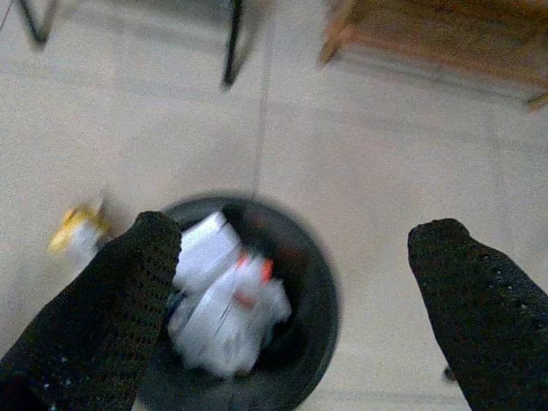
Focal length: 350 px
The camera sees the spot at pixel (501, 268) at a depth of 3in.
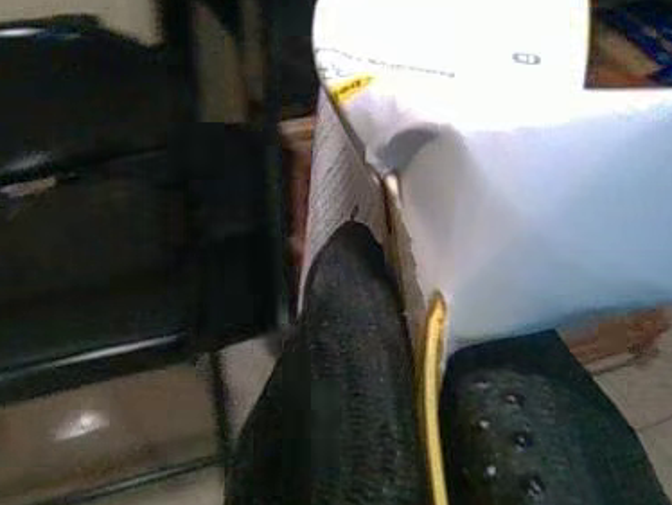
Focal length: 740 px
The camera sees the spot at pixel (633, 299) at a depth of 3in.
